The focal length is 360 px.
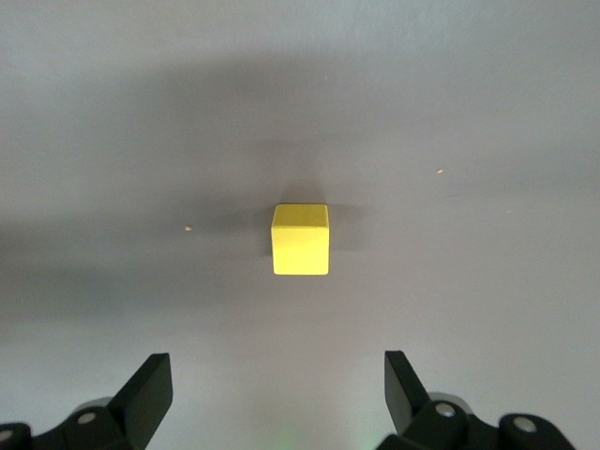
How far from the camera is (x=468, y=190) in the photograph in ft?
1.102

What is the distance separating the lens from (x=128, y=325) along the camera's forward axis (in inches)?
17.00

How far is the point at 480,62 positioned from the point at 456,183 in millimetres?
102

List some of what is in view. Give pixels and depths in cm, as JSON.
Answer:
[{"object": "block", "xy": [301, 241], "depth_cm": 31.4}]

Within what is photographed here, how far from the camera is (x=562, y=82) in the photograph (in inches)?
11.40

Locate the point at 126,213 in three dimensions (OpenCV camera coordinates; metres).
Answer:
(-0.177, -0.013, 0.362)

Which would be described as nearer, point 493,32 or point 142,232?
point 493,32

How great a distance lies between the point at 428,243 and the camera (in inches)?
14.29

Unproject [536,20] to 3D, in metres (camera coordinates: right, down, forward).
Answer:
(0.176, -0.155, 0.271)

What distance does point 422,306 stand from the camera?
399mm

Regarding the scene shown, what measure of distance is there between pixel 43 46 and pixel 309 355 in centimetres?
40.4

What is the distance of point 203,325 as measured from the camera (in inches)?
16.80

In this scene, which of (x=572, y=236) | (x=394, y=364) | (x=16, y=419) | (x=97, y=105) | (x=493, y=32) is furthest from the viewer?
(x=16, y=419)

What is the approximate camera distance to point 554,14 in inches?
10.58

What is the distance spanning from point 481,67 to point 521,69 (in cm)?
3.2

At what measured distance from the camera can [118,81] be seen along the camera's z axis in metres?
0.304

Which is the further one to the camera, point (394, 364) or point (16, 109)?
point (16, 109)

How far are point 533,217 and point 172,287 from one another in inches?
14.93
